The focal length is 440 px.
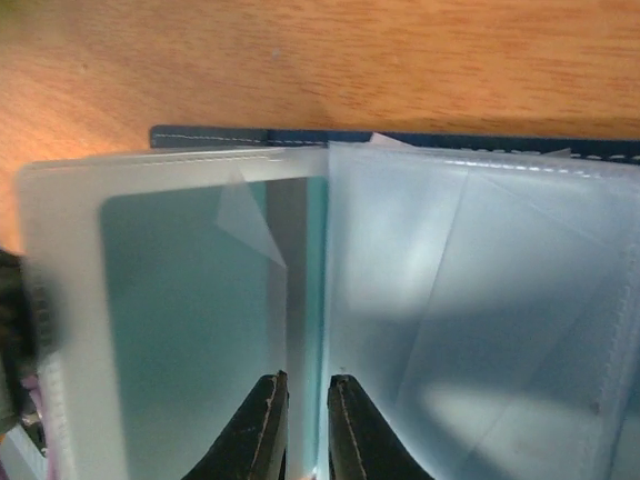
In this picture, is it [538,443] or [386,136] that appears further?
[386,136]

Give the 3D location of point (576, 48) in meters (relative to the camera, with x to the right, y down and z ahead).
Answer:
(0.043, -0.032, 0.074)

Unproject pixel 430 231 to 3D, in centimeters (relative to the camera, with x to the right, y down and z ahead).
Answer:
(2.1, -0.2, 8.4)

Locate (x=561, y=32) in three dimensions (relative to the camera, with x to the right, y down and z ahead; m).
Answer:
(0.041, -0.035, 0.075)

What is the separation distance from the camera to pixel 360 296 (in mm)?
98

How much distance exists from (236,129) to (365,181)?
0.05 metres

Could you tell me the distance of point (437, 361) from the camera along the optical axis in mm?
86

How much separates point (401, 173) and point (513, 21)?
0.03m

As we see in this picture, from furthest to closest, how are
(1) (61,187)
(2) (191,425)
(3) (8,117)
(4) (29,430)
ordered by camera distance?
1. (4) (29,430)
2. (3) (8,117)
3. (2) (191,425)
4. (1) (61,187)

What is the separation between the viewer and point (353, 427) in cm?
6.8

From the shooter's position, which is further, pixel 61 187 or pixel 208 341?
pixel 208 341

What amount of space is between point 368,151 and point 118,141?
0.382 feet

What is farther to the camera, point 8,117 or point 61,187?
point 8,117

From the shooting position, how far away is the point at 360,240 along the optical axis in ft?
0.31

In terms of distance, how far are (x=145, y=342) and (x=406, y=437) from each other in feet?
0.19

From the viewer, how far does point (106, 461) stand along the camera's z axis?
7.6cm

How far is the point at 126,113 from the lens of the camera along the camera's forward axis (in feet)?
0.52

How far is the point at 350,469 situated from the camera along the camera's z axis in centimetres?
6.3

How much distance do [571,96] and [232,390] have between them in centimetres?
8.9

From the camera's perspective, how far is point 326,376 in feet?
0.36

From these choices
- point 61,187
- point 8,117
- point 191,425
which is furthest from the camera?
point 8,117

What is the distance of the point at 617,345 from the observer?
0.216 ft

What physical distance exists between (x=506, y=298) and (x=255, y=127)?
0.261 feet
